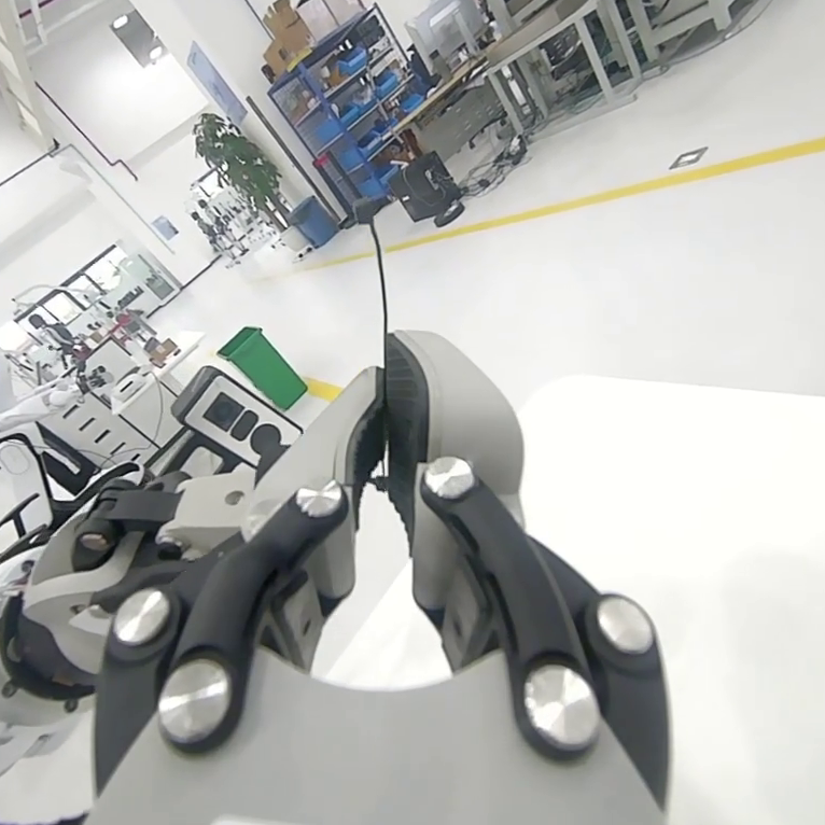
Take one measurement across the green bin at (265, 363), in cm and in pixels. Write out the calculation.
Physical span ~ 49.0 cm
Opposite edges: (233, 336), (297, 400)
Apparent span = sqrt((297 - 233)**2 + (400 - 336)**2) = 91 px
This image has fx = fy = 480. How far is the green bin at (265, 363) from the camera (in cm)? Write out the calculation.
Distance from the camera = focal length * physical span / apparent span = 480 * 49.0 / 91 = 258.5 cm
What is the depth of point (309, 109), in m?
4.534
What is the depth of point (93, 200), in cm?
660.2
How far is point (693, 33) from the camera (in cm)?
316.7
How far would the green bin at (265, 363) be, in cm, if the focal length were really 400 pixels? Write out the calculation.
Distance from the camera = focal length * physical span / apparent span = 400 * 49.0 / 91 = 215.4 cm
